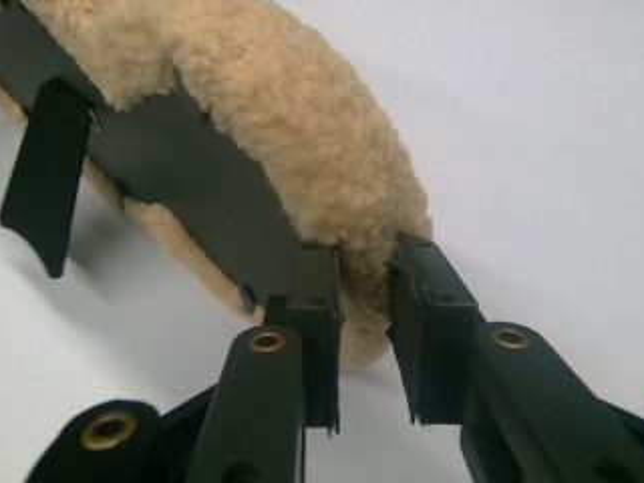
In this picture, how far from the camera is the spot at pixel (381, 445)? I need it in inches. Format: JSON
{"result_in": 6.4}
Which of the spot at pixel (294, 109) and the spot at pixel (57, 131) is the camera farther from? Format: JSON
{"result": "spot at pixel (57, 131)"}
Now determine: the spot at pixel (560, 53) or the spot at pixel (242, 83), which is farther from the camera? Format: JSON
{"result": "spot at pixel (560, 53)"}
Of the spot at pixel (325, 337) and the spot at pixel (250, 240), which has the smaller depth? Format: JSON
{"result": "spot at pixel (325, 337)"}
What distance separates the spot at pixel (57, 131) from the spot at pixel (560, 53)? I need it in inches. Format: JSON
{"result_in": 12.0}
